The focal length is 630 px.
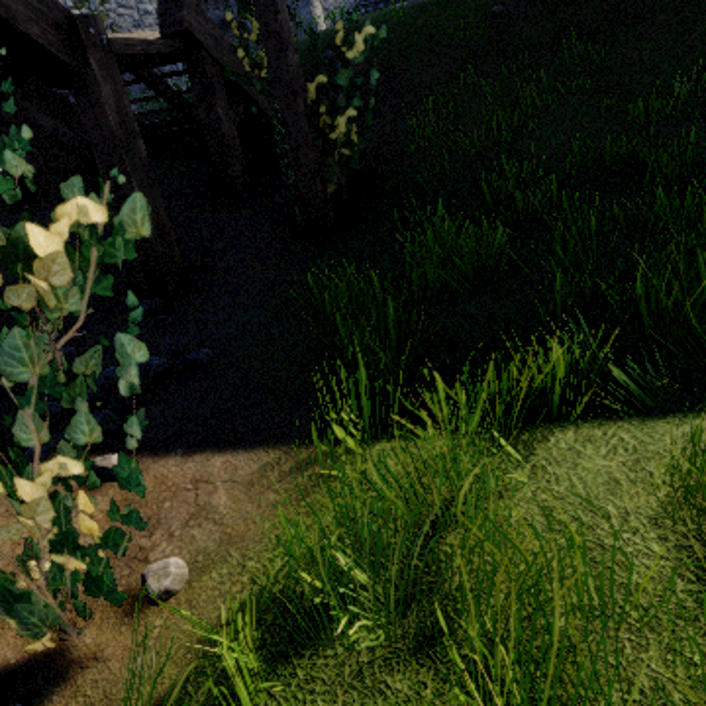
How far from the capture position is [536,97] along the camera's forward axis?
8.72 metres

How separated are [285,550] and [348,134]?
233 inches

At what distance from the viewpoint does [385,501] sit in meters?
2.68

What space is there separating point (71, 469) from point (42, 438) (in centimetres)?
15

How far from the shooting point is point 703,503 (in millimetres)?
2465

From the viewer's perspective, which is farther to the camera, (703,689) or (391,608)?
(391,608)

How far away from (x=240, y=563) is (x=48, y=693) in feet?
2.59

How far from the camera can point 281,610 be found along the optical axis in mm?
2489

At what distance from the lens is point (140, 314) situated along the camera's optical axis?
2.13 meters

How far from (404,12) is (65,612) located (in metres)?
11.7

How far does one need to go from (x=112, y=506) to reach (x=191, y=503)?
38.3 inches

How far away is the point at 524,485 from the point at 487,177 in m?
6.00

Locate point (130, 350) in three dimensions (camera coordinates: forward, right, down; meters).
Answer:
(2.11, -0.71, -0.01)

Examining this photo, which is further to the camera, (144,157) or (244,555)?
(144,157)

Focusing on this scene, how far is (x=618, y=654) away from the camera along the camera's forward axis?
6.05ft

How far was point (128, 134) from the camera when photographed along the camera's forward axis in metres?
6.06

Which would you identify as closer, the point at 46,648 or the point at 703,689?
the point at 703,689

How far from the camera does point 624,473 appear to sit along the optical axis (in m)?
2.73

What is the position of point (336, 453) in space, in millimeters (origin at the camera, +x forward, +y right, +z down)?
(3150, -66, 500)

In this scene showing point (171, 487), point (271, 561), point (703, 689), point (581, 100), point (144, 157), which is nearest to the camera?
point (703, 689)

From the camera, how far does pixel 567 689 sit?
1.81 metres

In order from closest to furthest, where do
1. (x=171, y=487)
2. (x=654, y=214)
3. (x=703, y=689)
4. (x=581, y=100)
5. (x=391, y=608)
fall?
(x=703, y=689)
(x=391, y=608)
(x=171, y=487)
(x=654, y=214)
(x=581, y=100)

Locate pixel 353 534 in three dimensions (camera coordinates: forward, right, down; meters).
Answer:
(2.54, 0.02, 0.73)
